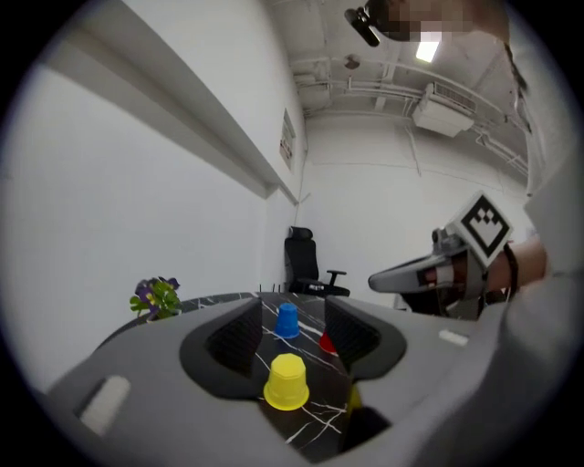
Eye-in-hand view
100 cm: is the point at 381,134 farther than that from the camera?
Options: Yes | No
Yes
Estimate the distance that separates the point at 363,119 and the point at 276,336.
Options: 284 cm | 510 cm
284 cm
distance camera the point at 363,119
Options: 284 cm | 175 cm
175 cm
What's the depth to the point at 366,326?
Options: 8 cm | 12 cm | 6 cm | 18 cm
6 cm
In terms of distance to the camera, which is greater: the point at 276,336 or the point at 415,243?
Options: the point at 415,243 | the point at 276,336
the point at 415,243
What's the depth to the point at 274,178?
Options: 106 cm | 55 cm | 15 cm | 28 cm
106 cm
